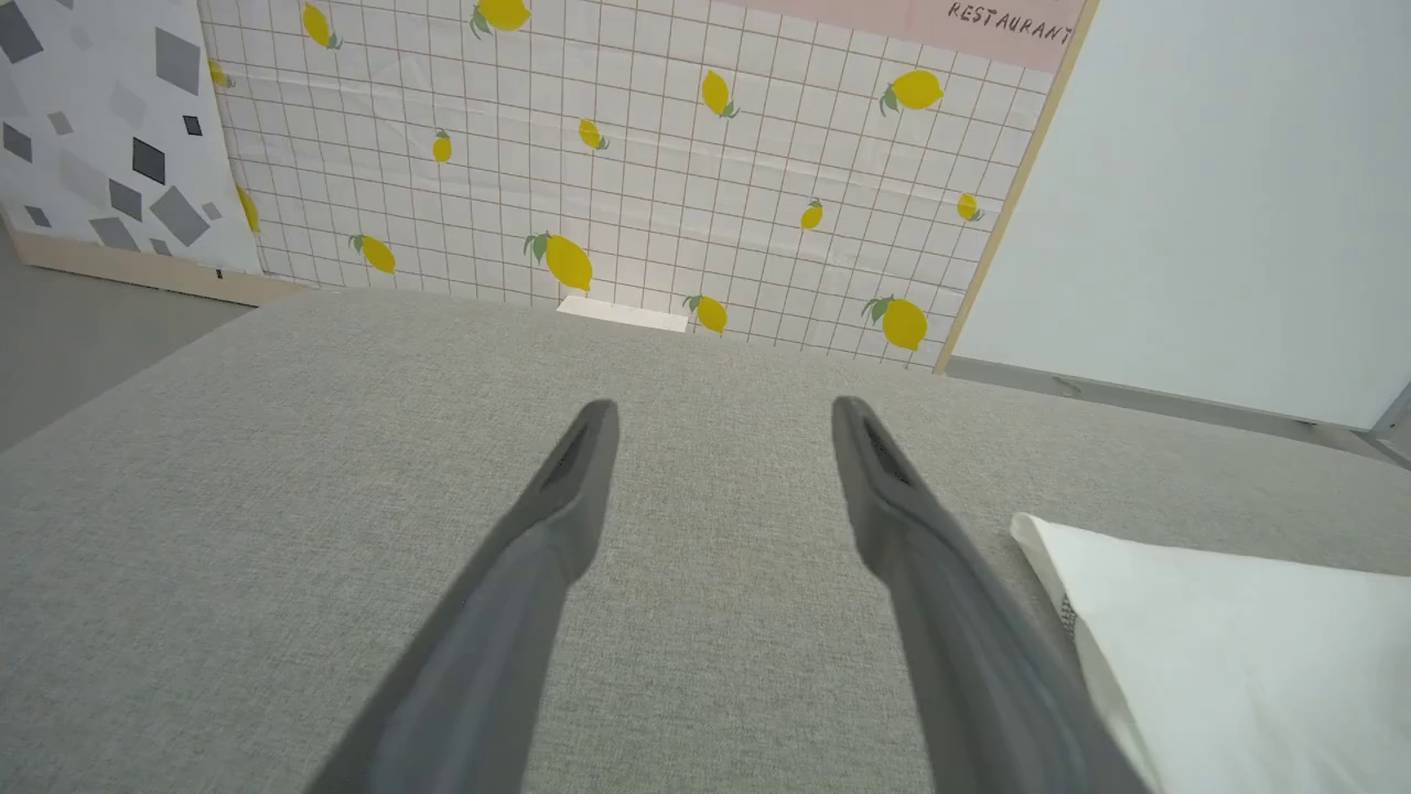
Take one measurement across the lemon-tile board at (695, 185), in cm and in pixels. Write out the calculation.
True span: about 125.0 cm
Endpoints: (241, 185), (1010, 185)
Span in the image = 1010 - 241 = 769 px
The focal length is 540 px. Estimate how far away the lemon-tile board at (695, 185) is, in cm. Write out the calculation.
Depth = focal length * true span / span in the image = 540 * 125.0 / 769 = 87.8 cm
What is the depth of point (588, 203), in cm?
87.8
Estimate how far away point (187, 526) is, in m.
0.22
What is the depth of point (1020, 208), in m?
0.98
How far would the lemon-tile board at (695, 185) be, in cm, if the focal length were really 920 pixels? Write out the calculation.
Depth = focal length * true span / span in the image = 920 * 125.0 / 769 = 149.5 cm
